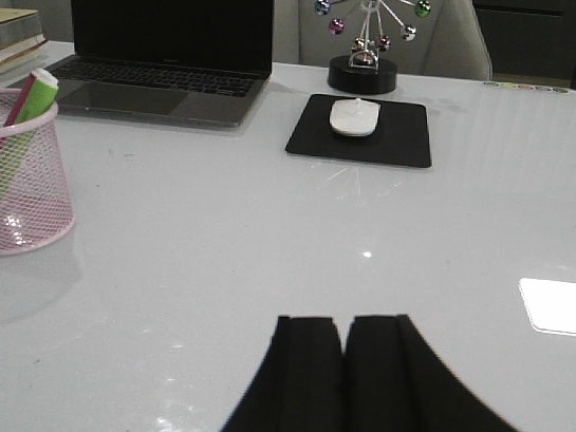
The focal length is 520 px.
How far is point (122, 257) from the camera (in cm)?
40.0
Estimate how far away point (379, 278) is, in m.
0.399
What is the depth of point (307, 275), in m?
0.397
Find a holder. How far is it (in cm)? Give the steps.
Pixel: (36, 210)
Opposite edges: (36, 117), (36, 247)
Size in the image = 247 - 117 = 130 px
Physical size ~ 10.0 cm
Distance = focal length * physical size / size in the image = 520 * 10.0 / 130 = 40.0 cm
